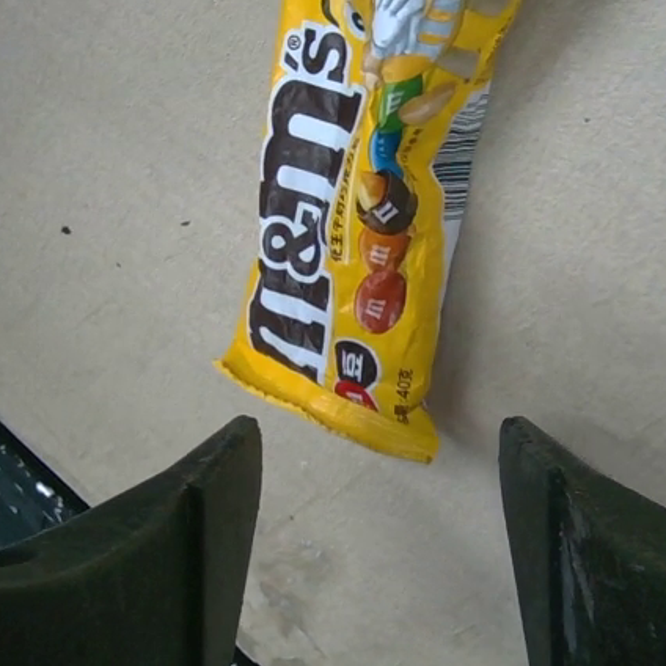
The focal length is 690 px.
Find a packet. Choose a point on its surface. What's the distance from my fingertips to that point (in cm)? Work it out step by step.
Where the fingertips would meet: pixel (380, 430), depth ≈ 15.0 cm
Packet: pixel (391, 35), depth ≈ 12.0 cm
Ahead = object depth - fingertip depth = 12.0 - 15.0 = -3.0 cm
Right of the fingertips ≈ 0.2 cm
Down from the fingertips ≈ -7.3 cm
Total distance = √(ahead² + right² + down²) = √((-3.0)² + 0.2² + (-7.3)²) = 7.9 cm
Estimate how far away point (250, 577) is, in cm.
21.7
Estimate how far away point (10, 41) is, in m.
0.202
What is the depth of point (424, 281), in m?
0.145
